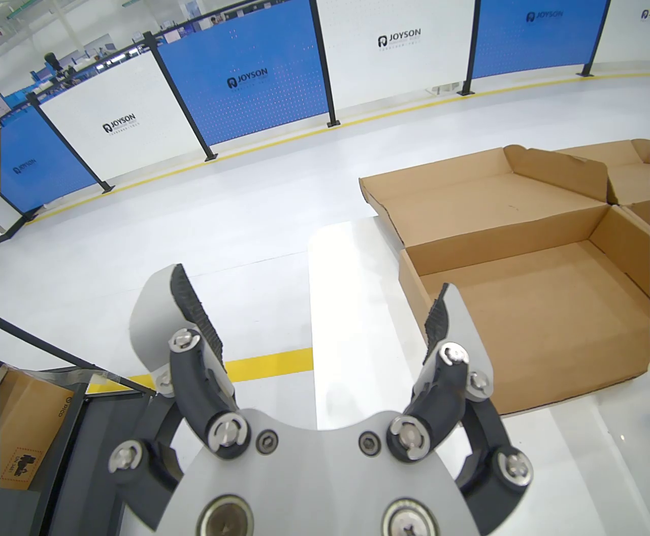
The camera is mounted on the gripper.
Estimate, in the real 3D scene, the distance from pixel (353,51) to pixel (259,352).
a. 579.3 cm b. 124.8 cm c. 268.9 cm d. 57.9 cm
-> c
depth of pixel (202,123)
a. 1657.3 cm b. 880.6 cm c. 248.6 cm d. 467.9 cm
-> c
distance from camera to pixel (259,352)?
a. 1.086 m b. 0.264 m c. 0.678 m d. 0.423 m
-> a
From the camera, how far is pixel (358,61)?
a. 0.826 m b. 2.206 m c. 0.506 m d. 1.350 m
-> b
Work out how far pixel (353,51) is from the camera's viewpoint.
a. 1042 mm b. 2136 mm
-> b
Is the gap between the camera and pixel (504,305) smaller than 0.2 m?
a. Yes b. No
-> b
